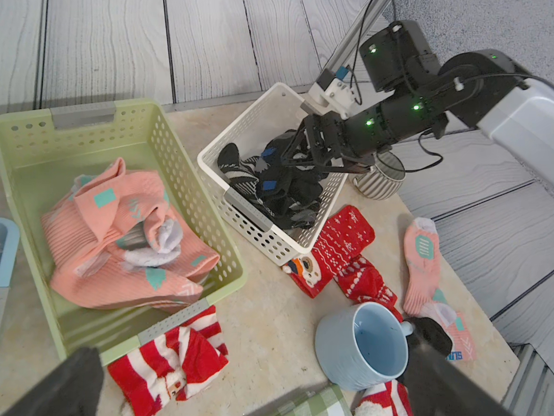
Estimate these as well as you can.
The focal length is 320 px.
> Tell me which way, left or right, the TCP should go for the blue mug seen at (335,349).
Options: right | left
right
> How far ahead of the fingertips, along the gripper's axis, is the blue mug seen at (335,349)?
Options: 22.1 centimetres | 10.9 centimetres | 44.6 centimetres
22.1 centimetres
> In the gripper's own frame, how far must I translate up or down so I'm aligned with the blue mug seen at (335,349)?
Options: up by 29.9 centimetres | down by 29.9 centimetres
down by 29.9 centimetres
